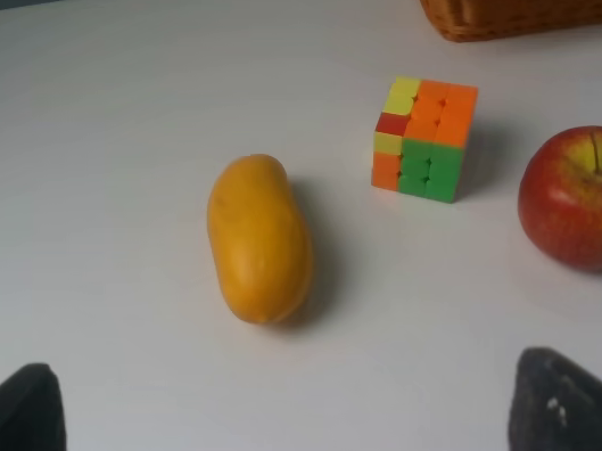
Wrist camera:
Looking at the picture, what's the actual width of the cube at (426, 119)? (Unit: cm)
5.6 cm
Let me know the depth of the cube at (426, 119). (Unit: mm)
444 mm
